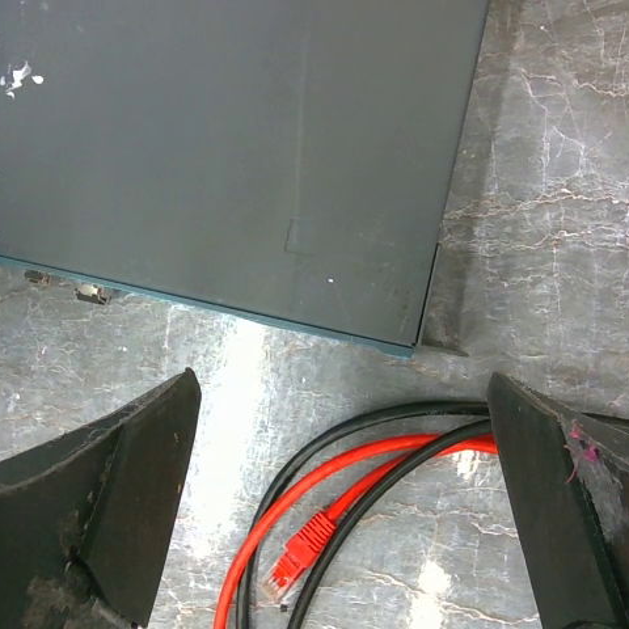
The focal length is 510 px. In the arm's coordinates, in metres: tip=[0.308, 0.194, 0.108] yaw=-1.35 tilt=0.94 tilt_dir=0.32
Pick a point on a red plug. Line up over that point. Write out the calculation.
Red plug: at (304, 547)
Spot straight below the gripper: (371, 374)
Gap right in the picture ≈ -0.029 m
Gap up in the picture ≈ -0.075 m
Picture right, in the arm's axes = (cos(yaw), sin(yaw)) = (cos(-1.35), sin(-1.35)) = (0.219, -0.976)
Picture up, in the arm's axes = (-sin(yaw), cos(yaw)) = (0.976, 0.219)
Move = gap right × picture right + gap up × picture up = -0.029 × (0.219, -0.976) + (-0.075) × (0.976, 0.219) = (-0.080, 0.012) m
Goal = tip + move = (0.308, 0.194) + (-0.080, 0.012) = (0.228, 0.206) m
Length of the move = √((-0.080)² + 0.012²) = 0.081 m
Lined up before the move (within 0.02 m)? 0.081 ≥ 0.02, so no
